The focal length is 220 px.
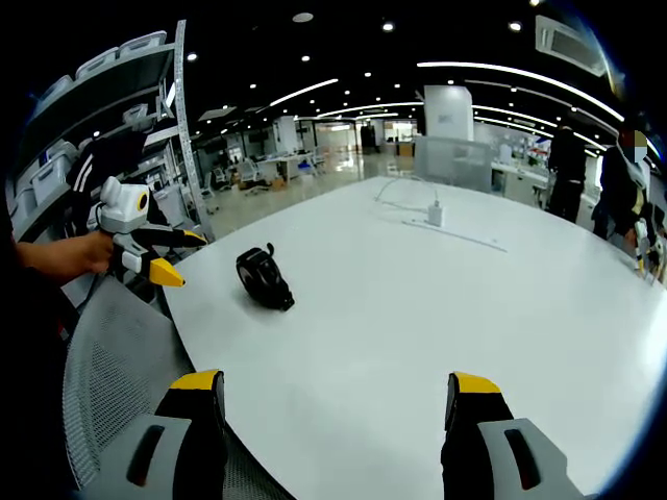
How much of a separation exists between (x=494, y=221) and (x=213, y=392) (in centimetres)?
75.1

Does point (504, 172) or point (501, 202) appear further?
point (504, 172)

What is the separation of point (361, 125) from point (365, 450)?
6305mm

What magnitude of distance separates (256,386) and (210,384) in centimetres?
16.2

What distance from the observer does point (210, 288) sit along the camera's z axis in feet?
1.31

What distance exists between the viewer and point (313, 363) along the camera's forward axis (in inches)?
9.68

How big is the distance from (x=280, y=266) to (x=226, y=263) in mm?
153

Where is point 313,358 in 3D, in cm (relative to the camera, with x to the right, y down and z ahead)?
(-2.9, 11.5, 25.0)

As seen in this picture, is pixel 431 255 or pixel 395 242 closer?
pixel 431 255

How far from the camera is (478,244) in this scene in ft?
1.46

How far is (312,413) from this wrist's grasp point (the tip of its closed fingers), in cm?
11.6

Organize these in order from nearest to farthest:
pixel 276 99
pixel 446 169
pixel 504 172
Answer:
pixel 446 169 < pixel 504 172 < pixel 276 99

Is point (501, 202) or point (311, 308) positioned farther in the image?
point (501, 202)

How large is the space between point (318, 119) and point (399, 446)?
6.30m

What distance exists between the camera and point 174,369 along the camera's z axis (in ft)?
0.75

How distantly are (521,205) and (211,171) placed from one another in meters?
5.89

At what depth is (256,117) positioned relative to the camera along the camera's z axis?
15.499 feet

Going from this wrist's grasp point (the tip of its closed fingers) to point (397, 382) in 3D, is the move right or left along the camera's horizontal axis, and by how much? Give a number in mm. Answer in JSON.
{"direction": "right", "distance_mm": 63}

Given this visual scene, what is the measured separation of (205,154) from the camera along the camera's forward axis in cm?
444.7

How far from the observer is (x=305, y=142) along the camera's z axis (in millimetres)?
5158

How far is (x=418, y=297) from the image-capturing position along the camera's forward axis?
324mm

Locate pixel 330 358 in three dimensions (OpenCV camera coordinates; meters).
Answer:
(-0.007, 0.114, 0.249)

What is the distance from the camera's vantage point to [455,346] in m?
0.24

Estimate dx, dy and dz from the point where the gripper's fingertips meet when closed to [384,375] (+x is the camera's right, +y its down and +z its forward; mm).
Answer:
(49, 63, 96)

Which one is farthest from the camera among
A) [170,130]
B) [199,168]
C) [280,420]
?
[199,168]

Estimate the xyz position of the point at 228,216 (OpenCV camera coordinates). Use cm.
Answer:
(-164.9, -73.3, 303.8)

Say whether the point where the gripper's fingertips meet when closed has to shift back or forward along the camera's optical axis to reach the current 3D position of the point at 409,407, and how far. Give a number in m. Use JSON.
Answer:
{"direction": "forward", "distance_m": 0.057}
